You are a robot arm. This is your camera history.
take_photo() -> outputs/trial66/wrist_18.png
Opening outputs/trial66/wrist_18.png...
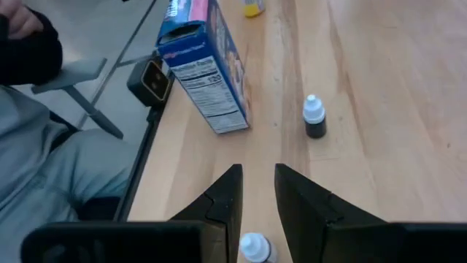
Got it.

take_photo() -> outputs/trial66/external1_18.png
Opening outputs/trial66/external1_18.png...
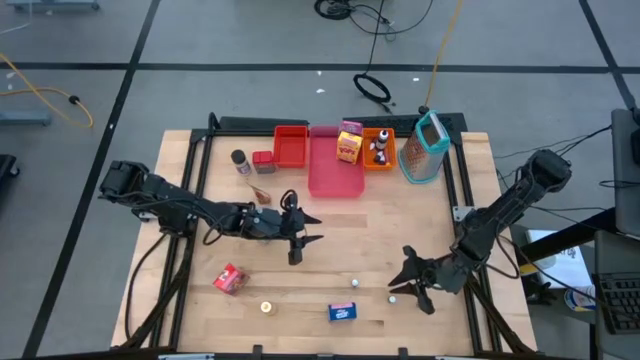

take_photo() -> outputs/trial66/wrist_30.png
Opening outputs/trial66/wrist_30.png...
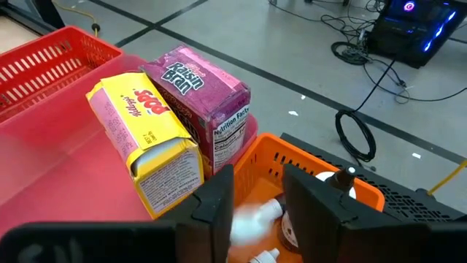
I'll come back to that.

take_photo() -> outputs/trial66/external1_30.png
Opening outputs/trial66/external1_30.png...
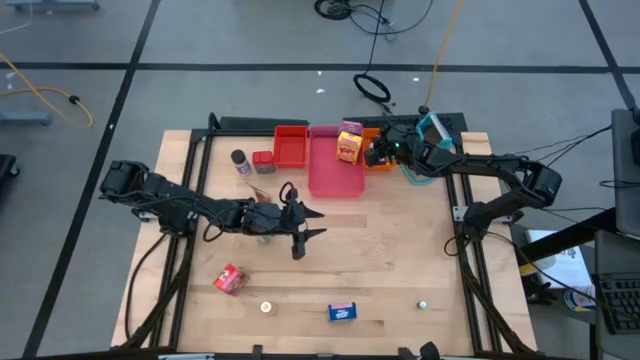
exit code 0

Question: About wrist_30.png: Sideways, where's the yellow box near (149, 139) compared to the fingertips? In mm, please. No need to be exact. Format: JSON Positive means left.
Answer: {"left_mm": 53}

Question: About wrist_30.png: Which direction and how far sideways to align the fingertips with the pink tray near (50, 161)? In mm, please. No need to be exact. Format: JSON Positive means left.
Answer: {"left_mm": 208}

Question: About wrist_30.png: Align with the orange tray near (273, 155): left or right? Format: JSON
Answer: {"answer": "right"}

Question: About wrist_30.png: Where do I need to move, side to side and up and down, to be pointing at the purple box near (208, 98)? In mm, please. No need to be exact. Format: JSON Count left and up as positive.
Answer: {"left_mm": 27, "up_mm": 24}

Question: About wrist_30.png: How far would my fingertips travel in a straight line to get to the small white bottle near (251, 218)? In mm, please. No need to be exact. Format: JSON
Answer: {"answer_mm": 121}

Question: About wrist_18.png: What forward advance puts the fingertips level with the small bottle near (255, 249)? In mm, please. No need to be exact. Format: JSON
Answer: {"answer_mm": 20}

